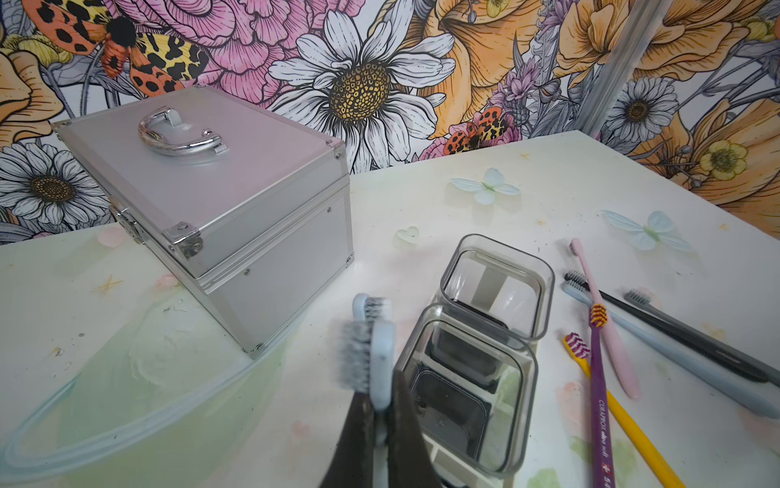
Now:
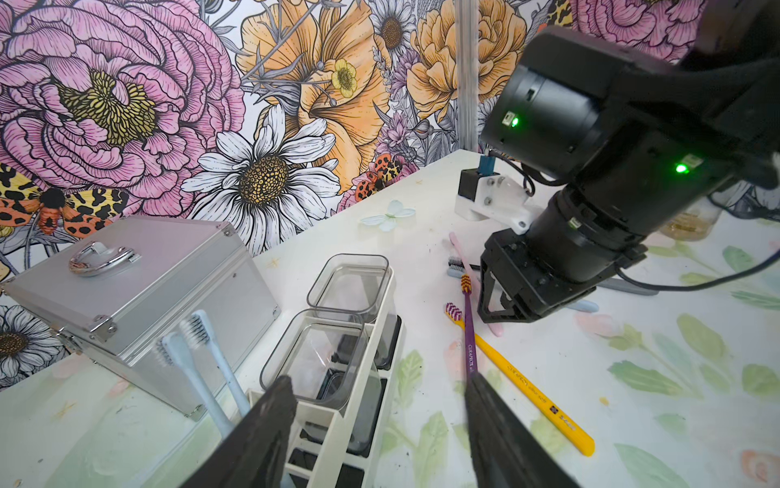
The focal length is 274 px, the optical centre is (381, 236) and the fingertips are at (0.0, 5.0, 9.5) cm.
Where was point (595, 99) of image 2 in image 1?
out of view
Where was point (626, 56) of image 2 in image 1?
out of view
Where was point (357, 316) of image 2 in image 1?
[515, 341]
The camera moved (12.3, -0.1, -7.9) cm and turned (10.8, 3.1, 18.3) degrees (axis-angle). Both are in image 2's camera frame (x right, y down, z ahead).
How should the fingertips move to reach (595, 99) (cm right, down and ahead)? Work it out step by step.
Same point in image 1: out of view, so can't triangulate
Depth ≈ 14.8 cm
Right of the camera ≈ 11.6 cm
Down from the camera ≈ -6.9 cm
Offset = (right, down, depth) − fingertips = (11.6, -6.9, 14.8) − (0.0, 5.0, 9.5) = (11.6, -11.9, 5.3) cm
Between the fingers? no
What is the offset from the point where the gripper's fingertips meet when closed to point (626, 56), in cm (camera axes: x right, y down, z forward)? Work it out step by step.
Same point in image 1: out of view, so can't triangulate
Depth ≈ 13.8 cm
Right of the camera ≈ 12.4 cm
Down from the camera ≈ -8.5 cm
Offset = (right, down, depth) − fingertips = (12.4, -8.5, 13.8) − (0.0, 5.0, 9.5) = (12.4, -13.5, 4.3) cm
Between the fingers? no
